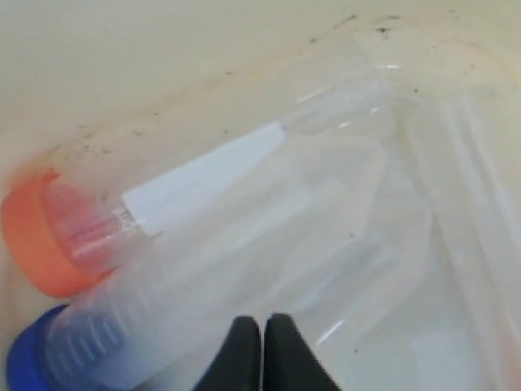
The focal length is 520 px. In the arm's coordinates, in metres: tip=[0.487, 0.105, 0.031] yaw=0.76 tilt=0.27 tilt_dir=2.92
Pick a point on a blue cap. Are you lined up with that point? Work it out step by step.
Blue cap: pixel (29, 389)
Where the gripper would land: (274, 324)
Offset right in the picture ≈ -0.061 m
Offset up in the picture ≈ -0.016 m
Picture right, in the arm's axes = (cos(yaw), sin(yaw)) = (cos(0.76), sin(0.76)) = (0.725, 0.689)
Picture up, in the arm's axes = (-sin(yaw), cos(yaw)) = (-0.689, 0.725)
Move = offset right * picture right + offset up * picture up = -0.061 * (0.725, 0.689) + (-0.016) * (-0.689, 0.725) = (-0.033, -0.054) m
Target = tip + move = (0.487, 0.105) + (-0.033, -0.054) = (0.454, 0.051) m
Distance to move = sqrt((-0.033)^2 + (-0.054)^2) = 0.063 m
Lined up (within 0.02 m)? 0.063 >= 0.02, so no
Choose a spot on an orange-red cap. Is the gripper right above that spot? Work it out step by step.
Orange-red cap: pixel (42, 259)
Where the gripper would land: (274, 324)
Offset right in the picture ≈ -0.059 m
Offset up in the picture ≈ 0.018 m
Picture right, in the arm's axes = (cos(yaw), sin(yaw)) = (cos(0.76), sin(0.76)) = (0.725, 0.689)
Picture up, in the arm's axes = (-sin(yaw), cos(yaw)) = (-0.689, 0.725)
Move = offset right * picture right + offset up * picture up = -0.059 * (0.725, 0.689) + 0.018 * (-0.689, 0.725) = (-0.055, -0.028) m
Target = tip + move = (0.487, 0.105) + (-0.055, -0.028) = (0.432, 0.077) m
Distance to move = sqrt((-0.055)^2 + (-0.028)^2) = 0.062 m
Lined up (within 0.02 m)? 0.062 >= 0.02, so no
